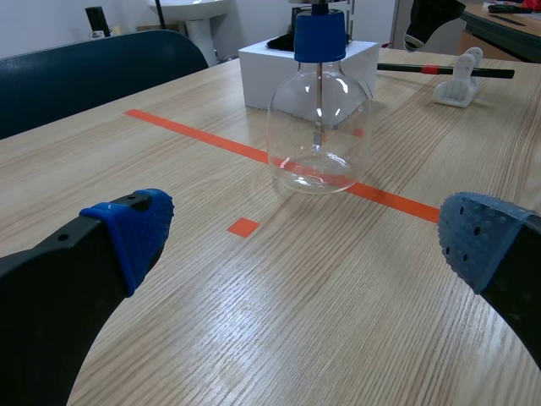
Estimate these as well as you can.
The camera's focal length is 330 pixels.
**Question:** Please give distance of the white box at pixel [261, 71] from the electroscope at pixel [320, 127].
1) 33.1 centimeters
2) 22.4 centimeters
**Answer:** 2

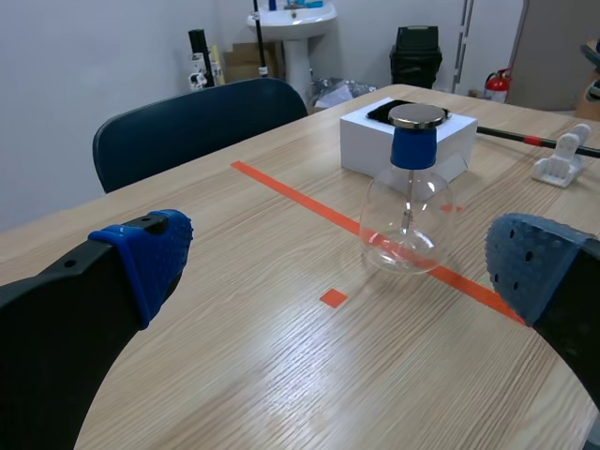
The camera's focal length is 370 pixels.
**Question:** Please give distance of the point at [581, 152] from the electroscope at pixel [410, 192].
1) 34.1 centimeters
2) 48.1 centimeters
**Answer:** 1

